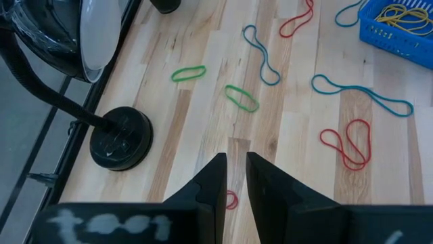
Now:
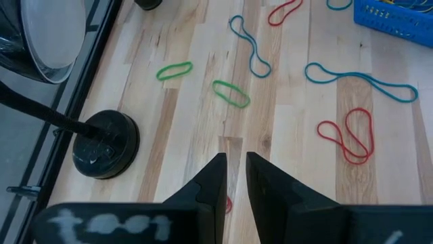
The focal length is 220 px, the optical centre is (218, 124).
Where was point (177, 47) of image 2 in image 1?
[192, 51]
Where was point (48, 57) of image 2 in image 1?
[90, 60]
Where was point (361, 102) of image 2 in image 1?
[362, 113]
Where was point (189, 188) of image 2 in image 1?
on the gripper
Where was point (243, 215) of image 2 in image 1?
[248, 211]
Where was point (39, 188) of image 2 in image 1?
[57, 176]
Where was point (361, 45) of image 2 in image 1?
[365, 61]
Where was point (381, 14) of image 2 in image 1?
[385, 34]
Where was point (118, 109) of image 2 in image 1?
[134, 106]
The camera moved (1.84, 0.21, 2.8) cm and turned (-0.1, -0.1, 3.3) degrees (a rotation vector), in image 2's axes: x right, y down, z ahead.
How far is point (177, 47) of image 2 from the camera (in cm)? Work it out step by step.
Match in image 1: (192, 51)
Lens distortion: small
Corrected for the turn = (192, 51) rotated by (0.1, 0.1, -3.3) degrees = (188, 52)
Shift in x = 188 - 177 = 11 px
Pixels from centre = 188 - 218 = -30 px
Depth = (focal length · move right - pixels from centre · move ahead) / shift = (220 · 1.84 - (-30) · 2.8) / 11 = (404.8 - (-84)) / 11 = 488.8 / 11 = 44.4 cm
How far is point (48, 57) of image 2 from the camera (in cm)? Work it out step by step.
Match in image 1: (90, 60)
Lens distortion: small
Corrected for the turn = (90, 60) rotated by (0.1, 0.1, -3.3) degrees = (87, 67)
Shift in x = 87 - 48 = 39 px
Pixels from centre = 87 - 218 = -131 px
Depth = (focal length · move right - pixels from centre · move ahead) / shift = (220 · 1.84 - (-131) · 2.8) / 39 = (404.8 - (-366.8)) / 39 = 771.6 / 39 = 19.8 cm
